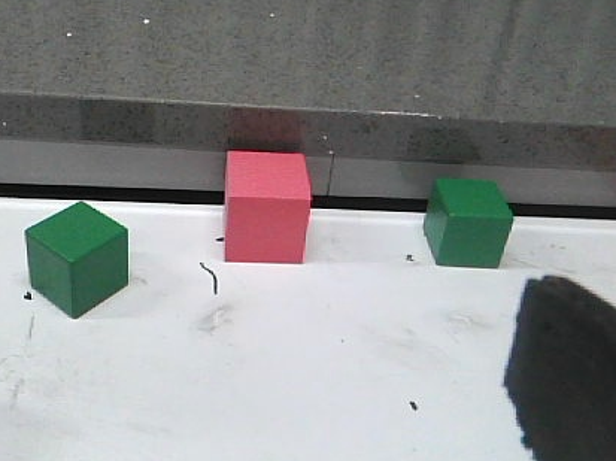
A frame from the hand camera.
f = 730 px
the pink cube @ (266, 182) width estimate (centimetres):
5.9
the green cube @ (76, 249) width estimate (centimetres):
7.4
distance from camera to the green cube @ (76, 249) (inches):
18.3
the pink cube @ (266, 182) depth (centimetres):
52.5
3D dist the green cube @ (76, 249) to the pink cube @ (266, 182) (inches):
5.5
